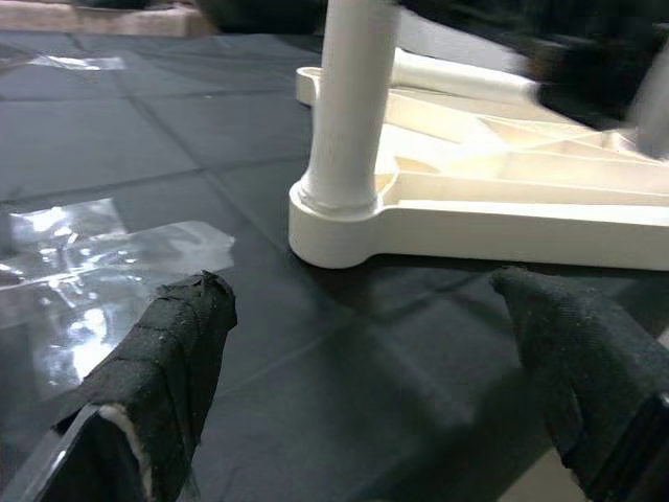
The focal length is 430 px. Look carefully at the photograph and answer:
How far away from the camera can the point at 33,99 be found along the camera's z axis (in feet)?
1.488

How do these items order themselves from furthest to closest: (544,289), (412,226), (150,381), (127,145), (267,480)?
(127,145)
(412,226)
(267,480)
(544,289)
(150,381)

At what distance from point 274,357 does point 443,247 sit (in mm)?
131

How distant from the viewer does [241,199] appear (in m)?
0.315

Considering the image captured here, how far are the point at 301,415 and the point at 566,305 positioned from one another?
0.387 feet

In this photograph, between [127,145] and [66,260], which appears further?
[127,145]

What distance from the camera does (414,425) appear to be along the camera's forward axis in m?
0.168

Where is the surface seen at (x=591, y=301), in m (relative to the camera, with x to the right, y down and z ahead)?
(0.047, 0.009, 0.076)

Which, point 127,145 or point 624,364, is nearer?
point 624,364

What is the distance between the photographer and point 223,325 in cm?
9.2

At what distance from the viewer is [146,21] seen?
33.69 inches

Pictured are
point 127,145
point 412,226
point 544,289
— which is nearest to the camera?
point 544,289

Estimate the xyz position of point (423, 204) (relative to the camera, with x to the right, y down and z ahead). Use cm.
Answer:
(5.3, -2.8, 25.0)

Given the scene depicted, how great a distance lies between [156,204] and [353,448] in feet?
0.724

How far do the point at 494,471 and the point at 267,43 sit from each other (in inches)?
34.48

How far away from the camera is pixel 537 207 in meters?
0.269

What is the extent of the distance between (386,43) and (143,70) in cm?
51.7

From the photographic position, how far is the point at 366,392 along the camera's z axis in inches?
7.04

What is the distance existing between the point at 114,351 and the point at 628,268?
1.067ft

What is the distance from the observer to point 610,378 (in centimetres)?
6.5

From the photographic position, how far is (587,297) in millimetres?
77

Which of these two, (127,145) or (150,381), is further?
(127,145)

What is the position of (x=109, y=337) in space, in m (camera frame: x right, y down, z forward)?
(-0.100, 0.038, 0.186)
